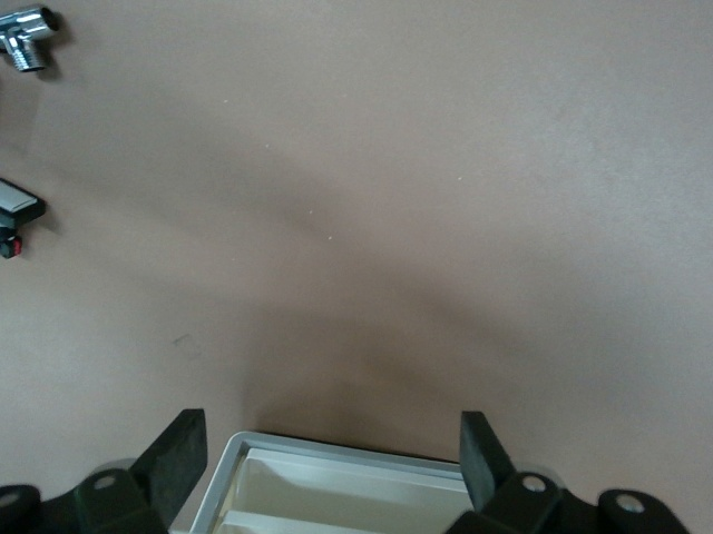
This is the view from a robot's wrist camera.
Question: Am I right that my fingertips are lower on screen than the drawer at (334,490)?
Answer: No.

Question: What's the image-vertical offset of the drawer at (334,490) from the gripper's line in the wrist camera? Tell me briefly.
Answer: Target offset 17.1 centimetres down.

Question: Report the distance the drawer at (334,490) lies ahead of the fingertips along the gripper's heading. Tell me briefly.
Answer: The drawer at (334,490): 23.8 centimetres.

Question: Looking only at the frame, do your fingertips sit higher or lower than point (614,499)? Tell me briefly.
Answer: The fingertips are higher in the frame.

